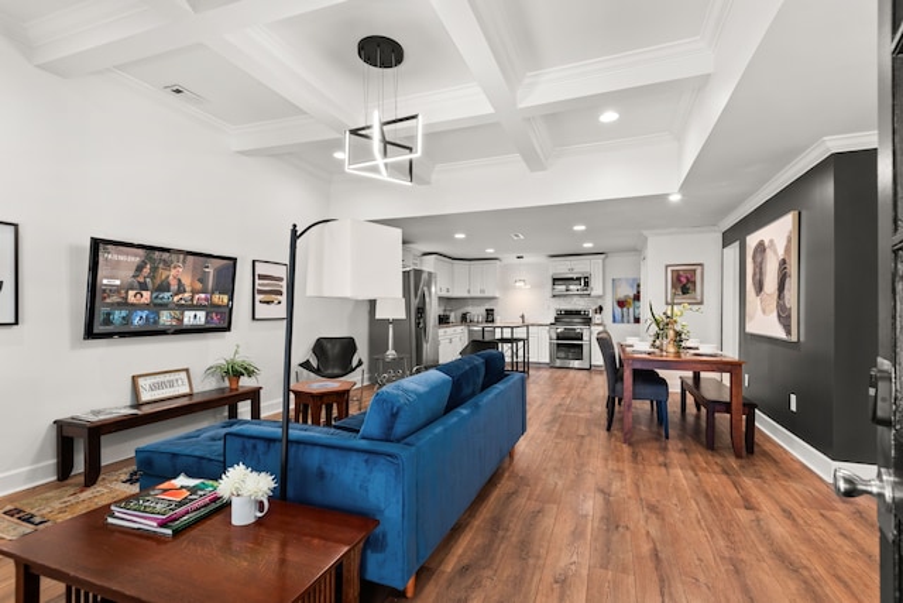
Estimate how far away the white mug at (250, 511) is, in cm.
147.3
